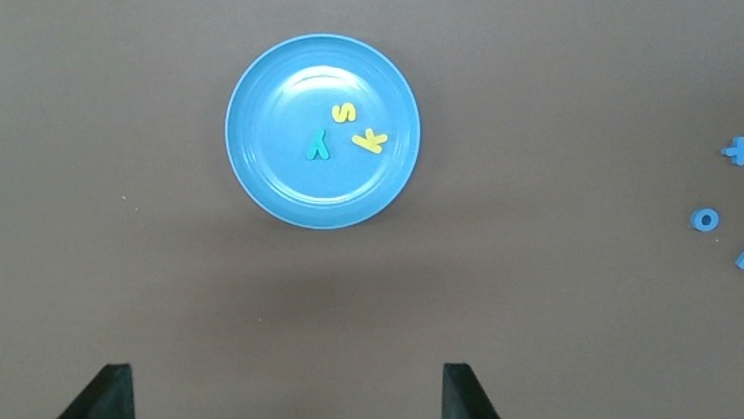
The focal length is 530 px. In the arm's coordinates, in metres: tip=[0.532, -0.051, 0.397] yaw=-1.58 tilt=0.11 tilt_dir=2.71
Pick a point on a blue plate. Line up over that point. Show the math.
Blue plate: pixel (323, 124)
Spot straight below the gripper: (329, 167)
Offset right in the picture ~ -0.005 m
Offset up in the picture ~ 0.045 m
Picture right, in the arm's axes = (cos(yaw), sin(yaw)) = (cos(-1.58), sin(-1.58)) = (-0.009, -1.000)
Picture up, in the arm's axes = (-sin(yaw), cos(yaw)) = (1.000, -0.009)
Move = offset right * picture right + offset up * picture up = -0.005 * (-0.009, -1.000) + 0.045 * (1.000, -0.009) = (0.045, 0.005) m
New position = tip + move = (0.532, -0.051) + (0.045, 0.005) = (0.577, -0.046) m
Distance to move = sqrt(0.045**2 + 0.005**2) = 0.045 m
Lined up before moving (within 0.02 m)? 0.045 >= 0.02, so no
